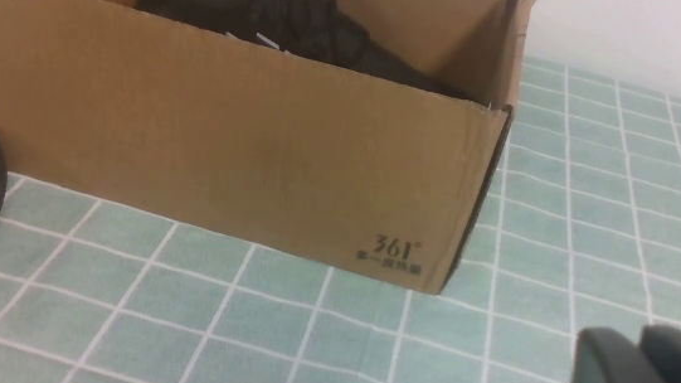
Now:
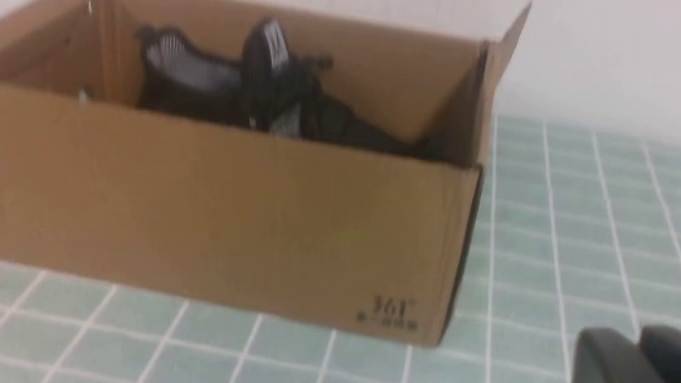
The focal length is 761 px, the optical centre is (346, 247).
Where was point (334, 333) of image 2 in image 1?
[331, 270]
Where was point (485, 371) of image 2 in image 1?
[486, 323]
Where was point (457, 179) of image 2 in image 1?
[482, 120]
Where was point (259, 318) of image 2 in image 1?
[253, 247]
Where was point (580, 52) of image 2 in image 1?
out of view
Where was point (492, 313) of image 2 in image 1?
[499, 263]
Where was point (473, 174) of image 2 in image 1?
[501, 116]
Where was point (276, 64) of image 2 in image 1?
out of view
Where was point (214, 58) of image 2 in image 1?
out of view
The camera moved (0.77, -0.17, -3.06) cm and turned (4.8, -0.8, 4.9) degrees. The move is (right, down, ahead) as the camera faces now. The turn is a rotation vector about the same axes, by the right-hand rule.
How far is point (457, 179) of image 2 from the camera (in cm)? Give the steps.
Match in image 1: (482, 120)
Lens distortion: small
Without the rotation = (482, 120) rotated by (-4.8, 0.8, -4.9) degrees = (483, 173)
Shift in x = 483 - 457 = 26 px
Pixels from centre = 483 - 346 = 137 px
Depth = (focal length * move right - pixels from centre * move ahead) / shift = (761 * 0.77 - 137 * (-3.06)) / 26 = (585.97 - (-419.22)) / 26 = 1005.19 / 26 = 38.7 cm
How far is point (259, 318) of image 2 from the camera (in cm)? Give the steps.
Match in image 1: (253, 247)
Lens distortion: small
Without the rotation = (253, 247) rotated by (-4.8, 0.8, -4.9) degrees = (266, 318)
Shift in x = 266 - 259 = 7 px, too small to triangulate
Estimated depth ~ 47.2 cm
